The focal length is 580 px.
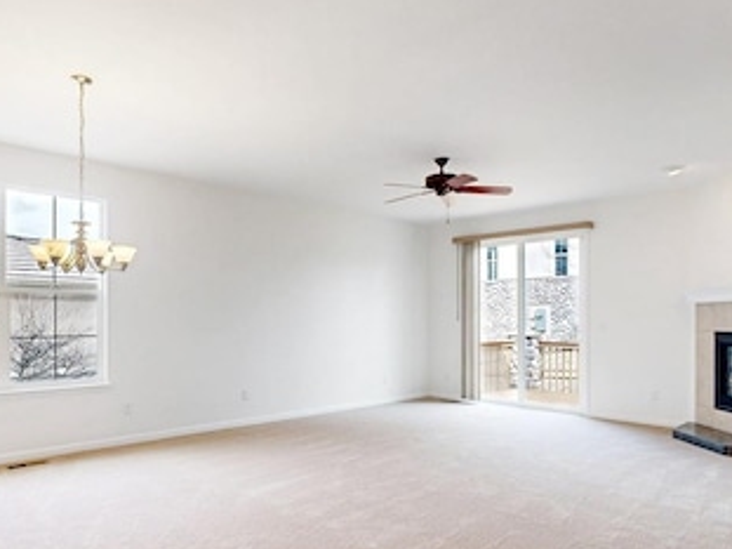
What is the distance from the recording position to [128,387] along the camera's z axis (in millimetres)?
5416

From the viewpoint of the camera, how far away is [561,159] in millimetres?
5611

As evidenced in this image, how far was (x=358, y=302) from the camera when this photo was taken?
8060mm

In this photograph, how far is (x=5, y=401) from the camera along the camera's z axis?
460cm

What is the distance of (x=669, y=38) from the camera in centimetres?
333

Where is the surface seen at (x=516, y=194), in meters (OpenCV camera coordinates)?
(1.70, -0.90, 7.09)

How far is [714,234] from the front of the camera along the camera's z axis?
661 centimetres

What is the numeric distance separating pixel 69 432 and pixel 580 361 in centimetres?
600

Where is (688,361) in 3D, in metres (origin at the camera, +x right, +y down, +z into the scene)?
(3.46, 0.98, 6.69)

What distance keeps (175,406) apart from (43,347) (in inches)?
56.9

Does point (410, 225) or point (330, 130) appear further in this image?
point (410, 225)

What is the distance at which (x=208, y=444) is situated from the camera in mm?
5429

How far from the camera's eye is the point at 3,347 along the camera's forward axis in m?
4.66

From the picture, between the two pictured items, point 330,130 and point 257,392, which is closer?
point 330,130

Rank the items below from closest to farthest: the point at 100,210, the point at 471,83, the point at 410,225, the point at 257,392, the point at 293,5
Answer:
1. the point at 293,5
2. the point at 471,83
3. the point at 100,210
4. the point at 257,392
5. the point at 410,225

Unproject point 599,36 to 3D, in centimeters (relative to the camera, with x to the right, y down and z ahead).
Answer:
(118, -121, 326)

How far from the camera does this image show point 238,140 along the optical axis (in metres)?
4.78

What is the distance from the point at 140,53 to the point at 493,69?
2.02 metres

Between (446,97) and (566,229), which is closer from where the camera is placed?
(446,97)

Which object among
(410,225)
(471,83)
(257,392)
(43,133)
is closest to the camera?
(471,83)

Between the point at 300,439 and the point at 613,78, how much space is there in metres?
4.05

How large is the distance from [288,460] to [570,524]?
91.1 inches

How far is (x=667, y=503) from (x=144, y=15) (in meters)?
4.30
